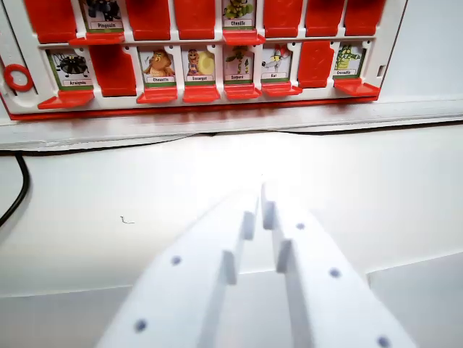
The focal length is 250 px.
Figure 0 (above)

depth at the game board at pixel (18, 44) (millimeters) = 173
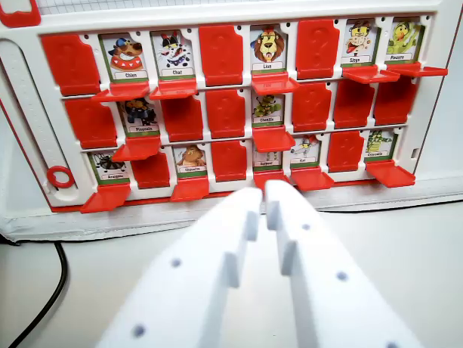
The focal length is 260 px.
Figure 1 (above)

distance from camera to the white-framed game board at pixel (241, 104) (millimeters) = 189
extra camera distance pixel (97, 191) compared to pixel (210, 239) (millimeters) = 145
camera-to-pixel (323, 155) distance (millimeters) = 219
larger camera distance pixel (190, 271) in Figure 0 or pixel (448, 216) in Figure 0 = pixel (448, 216) in Figure 0
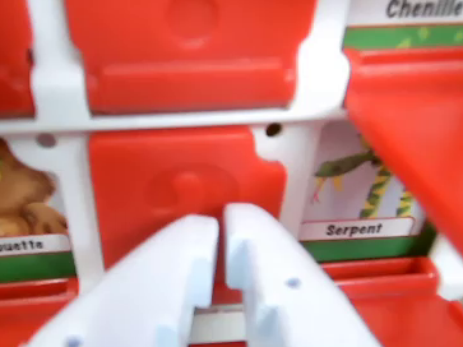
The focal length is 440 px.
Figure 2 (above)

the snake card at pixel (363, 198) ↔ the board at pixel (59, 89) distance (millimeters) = 55
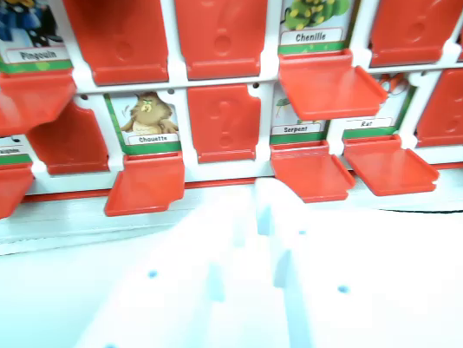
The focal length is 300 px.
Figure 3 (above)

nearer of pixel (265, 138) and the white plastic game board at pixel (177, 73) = white plastic game board at pixel (177, 73)
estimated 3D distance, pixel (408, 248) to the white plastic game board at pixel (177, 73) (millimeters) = 151
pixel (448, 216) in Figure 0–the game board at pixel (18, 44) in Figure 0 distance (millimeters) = 376
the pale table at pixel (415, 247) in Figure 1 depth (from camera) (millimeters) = 236
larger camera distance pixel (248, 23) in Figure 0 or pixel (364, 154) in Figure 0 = pixel (364, 154) in Figure 0
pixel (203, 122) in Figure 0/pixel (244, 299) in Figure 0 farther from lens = pixel (203, 122) in Figure 0
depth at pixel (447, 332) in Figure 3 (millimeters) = 161
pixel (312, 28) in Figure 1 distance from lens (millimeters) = 166
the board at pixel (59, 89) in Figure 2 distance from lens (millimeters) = 51
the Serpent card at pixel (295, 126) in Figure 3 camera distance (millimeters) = 133
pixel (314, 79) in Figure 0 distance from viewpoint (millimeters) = 216
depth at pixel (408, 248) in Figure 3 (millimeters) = 167
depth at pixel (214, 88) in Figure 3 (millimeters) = 107
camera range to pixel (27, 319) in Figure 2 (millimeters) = 73
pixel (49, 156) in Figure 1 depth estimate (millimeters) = 201
